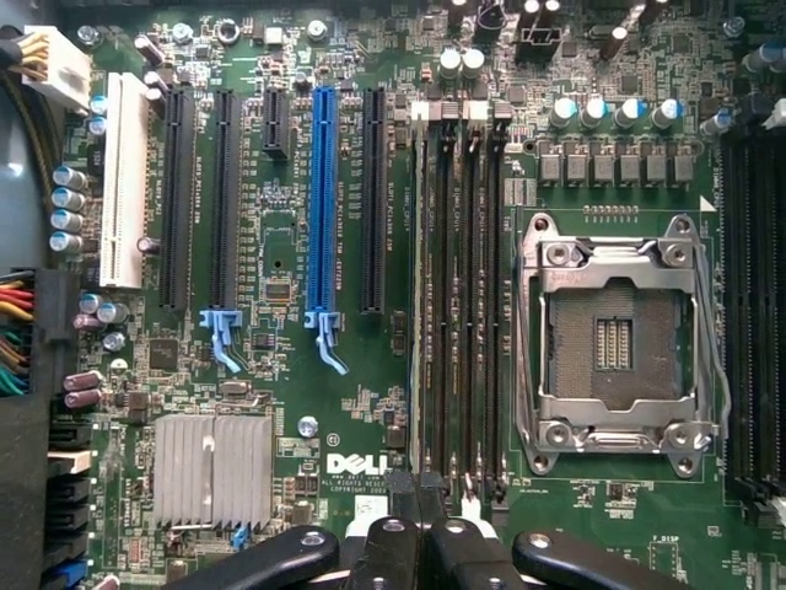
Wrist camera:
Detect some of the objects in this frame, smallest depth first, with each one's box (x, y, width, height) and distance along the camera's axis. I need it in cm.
- colorful wire bundle: [0, 32, 49, 49], 17.8 cm
- silver heatsink: [154, 415, 120, 112], 19.1 cm
- white power connector: [22, 26, 70, 88], 19.4 cm
- green computer motherboard: [68, 1, 718, 588], 20.1 cm

